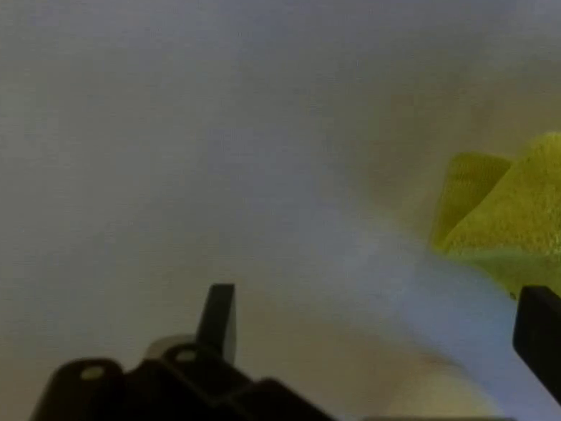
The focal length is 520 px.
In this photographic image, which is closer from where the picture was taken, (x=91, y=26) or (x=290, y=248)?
(x=290, y=248)

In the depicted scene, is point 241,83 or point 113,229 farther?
point 113,229

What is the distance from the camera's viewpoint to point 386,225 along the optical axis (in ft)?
1.13

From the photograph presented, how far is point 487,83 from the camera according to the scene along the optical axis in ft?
1.06

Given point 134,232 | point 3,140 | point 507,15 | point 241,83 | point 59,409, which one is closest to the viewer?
point 59,409

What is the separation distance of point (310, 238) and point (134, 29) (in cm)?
20.0

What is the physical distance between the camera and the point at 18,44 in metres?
0.42

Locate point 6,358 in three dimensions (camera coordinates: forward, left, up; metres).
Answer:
(0.439, 0.231, -0.125)

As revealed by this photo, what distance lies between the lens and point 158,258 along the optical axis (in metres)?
0.39

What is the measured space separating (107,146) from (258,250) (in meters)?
0.14

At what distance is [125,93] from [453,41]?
0.761ft

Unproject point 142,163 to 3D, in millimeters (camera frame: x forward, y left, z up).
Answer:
(393, 103, 35)

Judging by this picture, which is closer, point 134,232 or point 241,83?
point 241,83

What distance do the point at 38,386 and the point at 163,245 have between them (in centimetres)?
17.0

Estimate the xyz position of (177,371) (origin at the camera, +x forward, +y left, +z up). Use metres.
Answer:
(0.108, 0.021, -0.034)

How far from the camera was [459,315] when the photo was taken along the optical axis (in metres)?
0.33

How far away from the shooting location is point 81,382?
0.10 metres

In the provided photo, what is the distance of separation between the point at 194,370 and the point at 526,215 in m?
0.22

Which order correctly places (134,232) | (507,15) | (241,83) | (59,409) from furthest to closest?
(134,232) > (241,83) > (507,15) > (59,409)

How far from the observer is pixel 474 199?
1.048 ft

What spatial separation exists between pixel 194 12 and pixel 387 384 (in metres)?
0.29

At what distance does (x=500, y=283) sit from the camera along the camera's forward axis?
307 millimetres

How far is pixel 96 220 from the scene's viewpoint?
1.334ft
